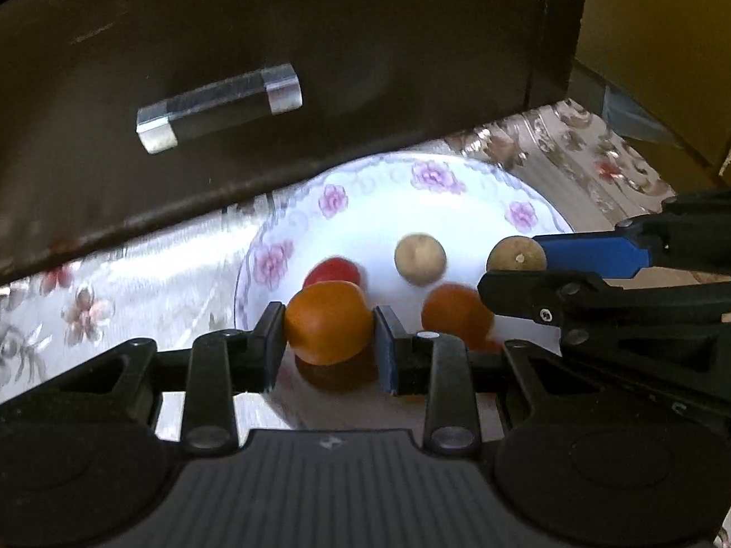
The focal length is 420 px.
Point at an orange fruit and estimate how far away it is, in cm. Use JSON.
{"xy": [329, 321], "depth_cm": 13.6}
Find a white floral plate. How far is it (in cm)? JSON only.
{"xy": [383, 187], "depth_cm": 24.9}
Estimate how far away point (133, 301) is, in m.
0.234
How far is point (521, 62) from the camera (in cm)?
26.5
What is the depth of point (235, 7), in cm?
18.6
